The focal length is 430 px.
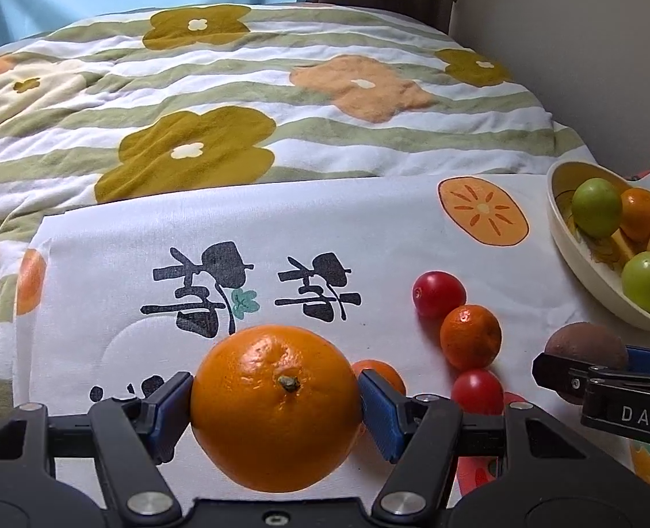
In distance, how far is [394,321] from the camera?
26.0cm

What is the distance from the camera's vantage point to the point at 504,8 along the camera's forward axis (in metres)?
1.106

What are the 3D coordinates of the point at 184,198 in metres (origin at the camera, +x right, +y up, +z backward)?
(-0.103, 0.049, -0.301)

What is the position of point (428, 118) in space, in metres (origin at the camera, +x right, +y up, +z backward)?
(0.209, 0.287, -0.797)

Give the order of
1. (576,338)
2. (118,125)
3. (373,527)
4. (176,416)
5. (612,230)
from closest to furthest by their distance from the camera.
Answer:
(373,527), (176,416), (576,338), (612,230), (118,125)

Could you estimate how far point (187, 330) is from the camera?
0.761ft

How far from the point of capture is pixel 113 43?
0.854m

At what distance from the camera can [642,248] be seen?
1.159ft

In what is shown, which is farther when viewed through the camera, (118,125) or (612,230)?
(118,125)

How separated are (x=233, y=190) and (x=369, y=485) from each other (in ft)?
0.743

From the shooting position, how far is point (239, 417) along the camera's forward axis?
0.384 ft

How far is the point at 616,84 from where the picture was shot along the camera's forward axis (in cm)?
83.9

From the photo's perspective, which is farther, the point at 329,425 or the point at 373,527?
the point at 329,425

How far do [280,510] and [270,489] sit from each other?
0.071 m

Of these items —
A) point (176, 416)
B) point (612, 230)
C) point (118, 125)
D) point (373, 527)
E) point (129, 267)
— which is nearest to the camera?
point (373, 527)

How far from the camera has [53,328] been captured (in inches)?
8.38

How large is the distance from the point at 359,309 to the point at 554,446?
183 millimetres

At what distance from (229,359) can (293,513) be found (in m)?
0.073

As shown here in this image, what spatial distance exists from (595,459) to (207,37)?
1069 millimetres

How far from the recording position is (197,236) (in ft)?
0.912

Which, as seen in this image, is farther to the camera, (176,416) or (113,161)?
(113,161)

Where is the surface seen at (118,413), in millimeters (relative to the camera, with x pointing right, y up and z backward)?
(-48, -36, -89)

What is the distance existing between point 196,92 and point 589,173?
2.163 ft
